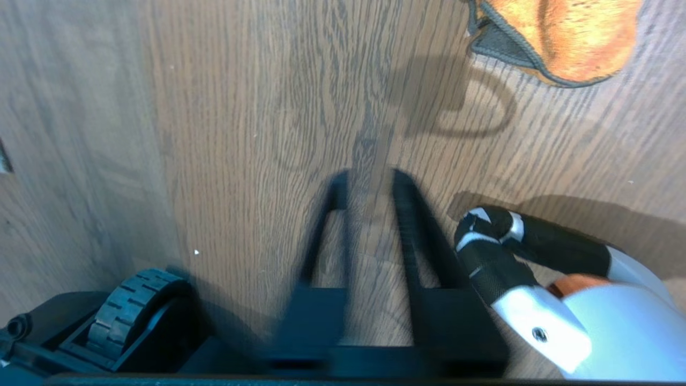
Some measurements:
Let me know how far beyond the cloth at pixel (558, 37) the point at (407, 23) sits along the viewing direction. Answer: Depth-wise, the point at (407, 23) exceeds the cloth at pixel (558, 37) by 2.8 inches.
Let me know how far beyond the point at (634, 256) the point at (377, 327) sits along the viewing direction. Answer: Depth-wise, the point at (377, 327) exceeds the point at (634, 256) by 5.7 inches.
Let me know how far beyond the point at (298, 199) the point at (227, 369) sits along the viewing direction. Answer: Depth-wise, the point at (227, 369) exceeds the point at (298, 199) by 3.9 inches.
